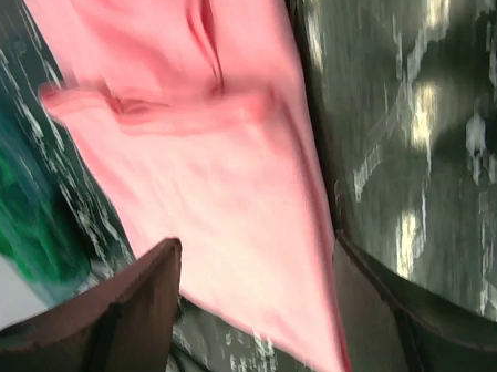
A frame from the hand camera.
* **forward gripper travel left to the pink cloth near <159, 12>:** 10.2 cm
* **the pink cloth near <159, 12> side relative to gripper (left/right):** Left
